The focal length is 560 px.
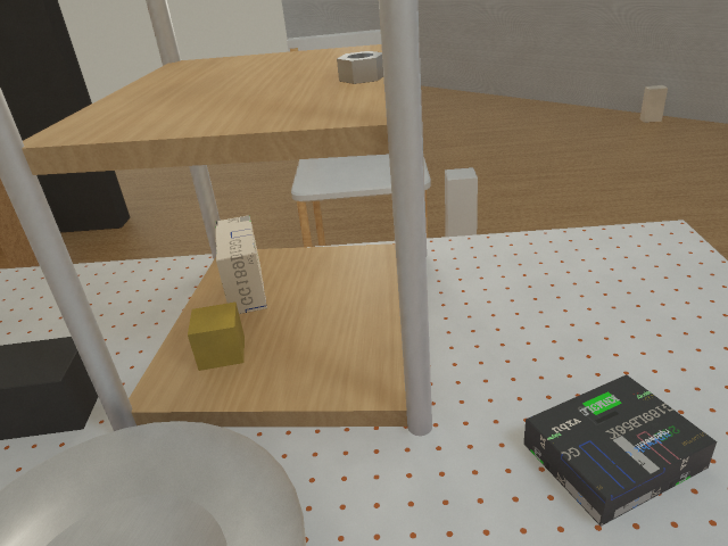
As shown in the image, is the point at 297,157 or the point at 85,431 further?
the point at 85,431

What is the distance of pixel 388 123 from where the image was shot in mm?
322

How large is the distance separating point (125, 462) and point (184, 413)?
0.057 metres

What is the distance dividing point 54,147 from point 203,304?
279 millimetres

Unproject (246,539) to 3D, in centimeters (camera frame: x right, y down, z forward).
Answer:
(-7.8, 17.6, 37.1)

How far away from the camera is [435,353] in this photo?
0.530 m

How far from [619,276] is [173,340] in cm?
47.4

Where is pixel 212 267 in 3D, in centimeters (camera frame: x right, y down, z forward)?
(-18.3, -0.6, 67.5)

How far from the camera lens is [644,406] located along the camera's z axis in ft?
1.355

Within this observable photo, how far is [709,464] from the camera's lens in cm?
39.3

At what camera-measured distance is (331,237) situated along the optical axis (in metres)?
2.474

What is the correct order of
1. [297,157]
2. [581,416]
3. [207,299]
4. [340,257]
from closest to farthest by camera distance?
[297,157]
[581,416]
[207,299]
[340,257]

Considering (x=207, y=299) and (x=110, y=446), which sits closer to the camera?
(x=110, y=446)

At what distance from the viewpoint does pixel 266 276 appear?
2.114ft

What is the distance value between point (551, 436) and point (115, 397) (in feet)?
1.112

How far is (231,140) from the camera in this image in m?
0.340

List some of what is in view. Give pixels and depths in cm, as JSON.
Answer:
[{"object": "nut", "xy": [360, 67], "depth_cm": 41.9}, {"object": "block", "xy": [216, 336], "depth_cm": 49.5}, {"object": "box", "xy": [617, 447], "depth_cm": 38.4}]

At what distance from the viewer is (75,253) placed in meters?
2.566
